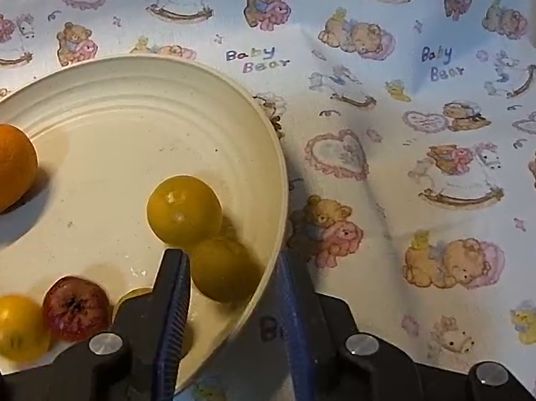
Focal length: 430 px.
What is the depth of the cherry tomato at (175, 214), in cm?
16.7
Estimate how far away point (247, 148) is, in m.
0.189
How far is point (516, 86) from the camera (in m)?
0.243
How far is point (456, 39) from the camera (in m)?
0.258
